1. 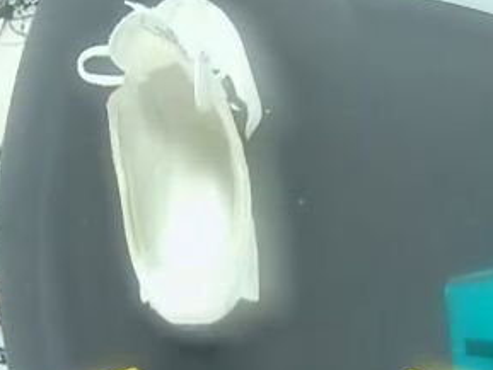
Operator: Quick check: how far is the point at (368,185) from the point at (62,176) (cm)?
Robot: 27.6 cm.
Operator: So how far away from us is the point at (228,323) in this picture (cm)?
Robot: 26.4 cm.
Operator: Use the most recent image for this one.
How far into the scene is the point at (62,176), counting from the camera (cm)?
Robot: 30.0 cm.
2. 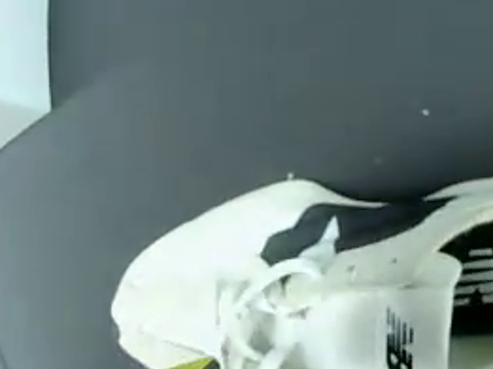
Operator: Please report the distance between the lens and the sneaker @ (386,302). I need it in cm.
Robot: 11.8 cm.
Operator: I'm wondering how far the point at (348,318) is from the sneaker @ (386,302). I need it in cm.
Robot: 1.8 cm.
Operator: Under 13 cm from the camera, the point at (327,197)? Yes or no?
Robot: No.
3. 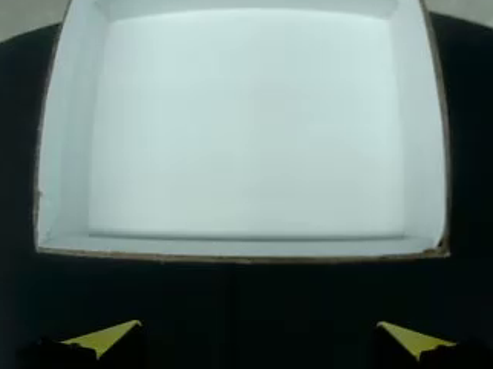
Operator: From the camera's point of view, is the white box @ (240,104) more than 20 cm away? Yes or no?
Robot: Yes.
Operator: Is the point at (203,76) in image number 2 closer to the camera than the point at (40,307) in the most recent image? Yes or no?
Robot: Yes.
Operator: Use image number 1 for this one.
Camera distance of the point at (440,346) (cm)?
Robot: 25.9 cm.
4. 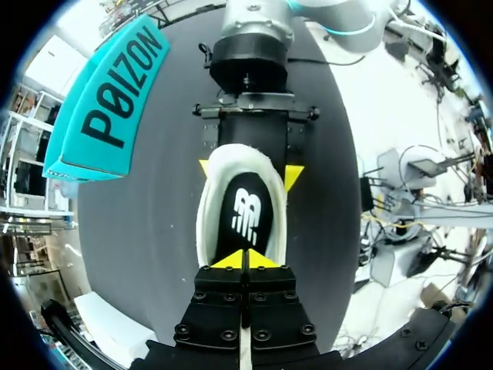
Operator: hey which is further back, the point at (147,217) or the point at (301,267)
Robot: The point at (147,217).
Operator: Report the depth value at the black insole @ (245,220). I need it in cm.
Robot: 17.5 cm.
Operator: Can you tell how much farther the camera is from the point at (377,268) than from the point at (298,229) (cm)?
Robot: 44.1 cm.
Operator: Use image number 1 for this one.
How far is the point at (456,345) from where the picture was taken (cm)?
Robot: 24.9 cm.
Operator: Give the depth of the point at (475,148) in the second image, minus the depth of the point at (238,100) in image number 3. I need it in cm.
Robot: -15.5 cm.
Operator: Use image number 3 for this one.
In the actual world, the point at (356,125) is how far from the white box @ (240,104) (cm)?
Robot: 13.2 cm.
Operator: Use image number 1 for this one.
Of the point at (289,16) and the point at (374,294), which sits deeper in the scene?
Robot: The point at (289,16).
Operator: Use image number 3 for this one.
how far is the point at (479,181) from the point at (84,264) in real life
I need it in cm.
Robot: 51.0 cm.
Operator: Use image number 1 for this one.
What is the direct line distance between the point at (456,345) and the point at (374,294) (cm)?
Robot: 9.1 cm.
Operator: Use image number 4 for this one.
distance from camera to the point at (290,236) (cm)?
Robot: 20.5 cm.
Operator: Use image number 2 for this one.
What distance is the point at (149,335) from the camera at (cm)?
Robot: 20.9 cm.
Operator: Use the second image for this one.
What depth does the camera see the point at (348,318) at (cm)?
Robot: 13.0 cm.
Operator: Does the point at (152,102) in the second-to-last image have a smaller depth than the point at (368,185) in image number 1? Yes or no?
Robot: No.
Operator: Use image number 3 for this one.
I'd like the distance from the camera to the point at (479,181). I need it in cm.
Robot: 33.8 cm.
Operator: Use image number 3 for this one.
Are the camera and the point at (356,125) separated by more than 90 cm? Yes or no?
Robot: No.
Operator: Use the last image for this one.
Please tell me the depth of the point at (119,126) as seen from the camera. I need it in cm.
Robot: 21.8 cm.
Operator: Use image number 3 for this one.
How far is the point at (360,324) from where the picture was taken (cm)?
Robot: 33.3 cm.
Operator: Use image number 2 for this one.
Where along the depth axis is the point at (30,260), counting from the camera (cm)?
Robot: 32.2 cm.
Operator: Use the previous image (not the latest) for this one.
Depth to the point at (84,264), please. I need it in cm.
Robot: 35.3 cm.
